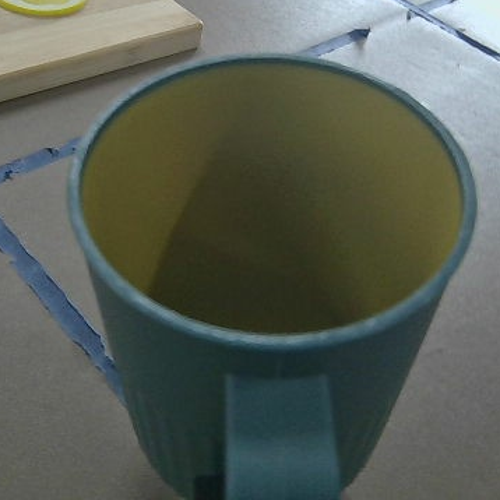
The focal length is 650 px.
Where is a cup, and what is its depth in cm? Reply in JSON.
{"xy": [284, 324], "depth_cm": 19.9}
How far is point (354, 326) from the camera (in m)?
0.10
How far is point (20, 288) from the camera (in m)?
0.25
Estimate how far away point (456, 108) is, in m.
0.42
